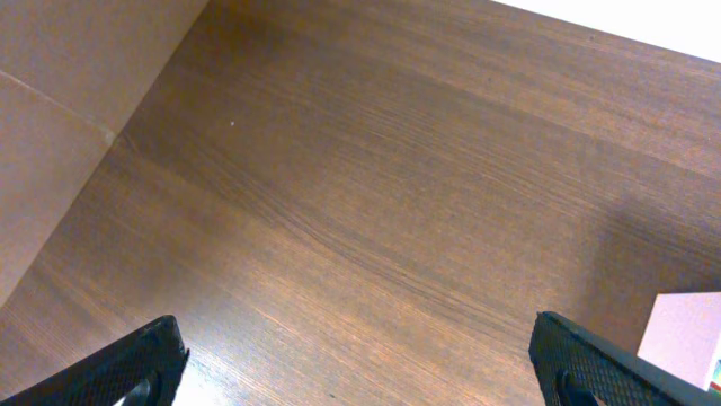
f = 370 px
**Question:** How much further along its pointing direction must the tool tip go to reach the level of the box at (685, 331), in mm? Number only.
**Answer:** 166

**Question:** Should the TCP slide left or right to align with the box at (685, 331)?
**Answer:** right

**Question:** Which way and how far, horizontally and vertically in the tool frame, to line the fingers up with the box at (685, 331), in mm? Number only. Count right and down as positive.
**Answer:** [283, 167]

